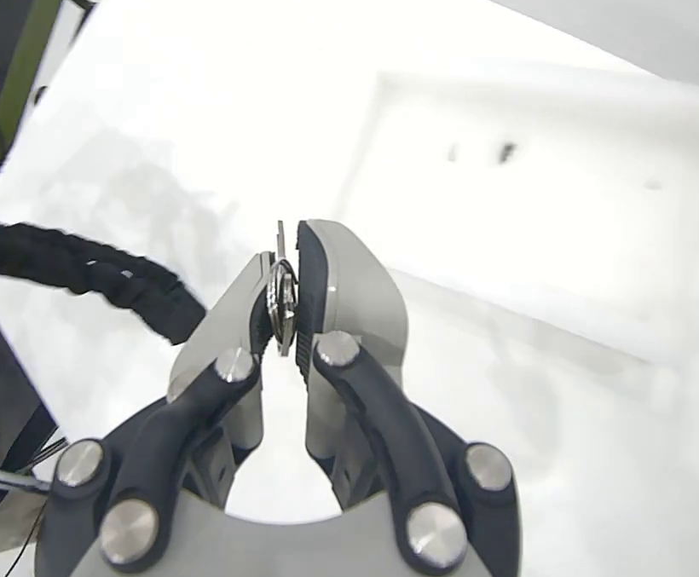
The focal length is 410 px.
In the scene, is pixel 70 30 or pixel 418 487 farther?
pixel 70 30

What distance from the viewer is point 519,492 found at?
0.310 meters

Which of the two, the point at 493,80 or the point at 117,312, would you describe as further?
the point at 117,312

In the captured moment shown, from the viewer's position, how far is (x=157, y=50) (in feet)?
1.402

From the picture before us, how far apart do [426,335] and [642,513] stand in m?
0.181

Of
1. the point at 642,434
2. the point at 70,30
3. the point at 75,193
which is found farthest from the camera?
the point at 70,30

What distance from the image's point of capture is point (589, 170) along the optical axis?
291 millimetres

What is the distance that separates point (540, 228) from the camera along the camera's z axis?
300mm

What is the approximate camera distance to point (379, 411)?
0.077 meters

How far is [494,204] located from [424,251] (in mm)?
62

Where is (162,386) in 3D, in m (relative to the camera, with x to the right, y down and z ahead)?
(-0.193, 0.101, 0.402)

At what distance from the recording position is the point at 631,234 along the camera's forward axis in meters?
0.283

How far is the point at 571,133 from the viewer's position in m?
0.293

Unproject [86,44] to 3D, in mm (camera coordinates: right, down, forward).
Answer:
(-346, -320, 463)

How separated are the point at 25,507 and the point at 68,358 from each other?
2.061ft

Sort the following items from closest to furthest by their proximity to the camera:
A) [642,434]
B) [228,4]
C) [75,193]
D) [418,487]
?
[418,487], [642,434], [228,4], [75,193]

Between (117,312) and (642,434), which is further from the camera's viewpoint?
(117,312)

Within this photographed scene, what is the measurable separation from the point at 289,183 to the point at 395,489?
33.7 centimetres

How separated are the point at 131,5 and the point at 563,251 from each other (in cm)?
55.4

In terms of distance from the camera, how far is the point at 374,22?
13.88 inches

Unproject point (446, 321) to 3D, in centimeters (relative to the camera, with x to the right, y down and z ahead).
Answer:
(7.2, 2.6, 33.0)

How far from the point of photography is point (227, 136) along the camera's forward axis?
0.394 metres

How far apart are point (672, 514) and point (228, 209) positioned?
0.416m
